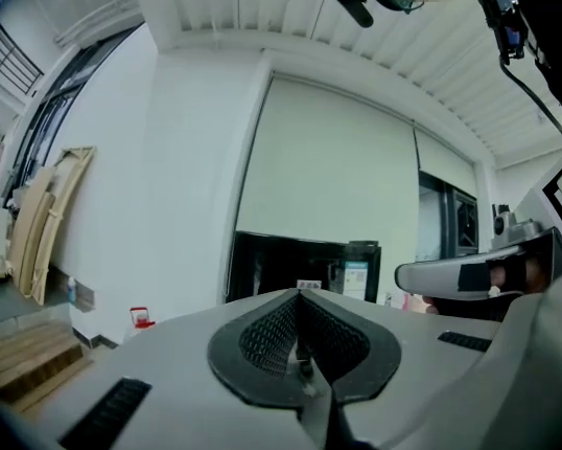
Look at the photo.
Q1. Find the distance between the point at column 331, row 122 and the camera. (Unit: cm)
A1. 119cm

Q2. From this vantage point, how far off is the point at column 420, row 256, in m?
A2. 1.46m

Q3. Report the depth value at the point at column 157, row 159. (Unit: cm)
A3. 84cm

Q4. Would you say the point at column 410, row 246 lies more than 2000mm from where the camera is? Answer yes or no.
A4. no

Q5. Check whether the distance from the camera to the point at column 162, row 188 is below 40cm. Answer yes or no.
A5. no

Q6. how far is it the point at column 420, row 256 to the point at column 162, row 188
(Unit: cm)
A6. 253cm

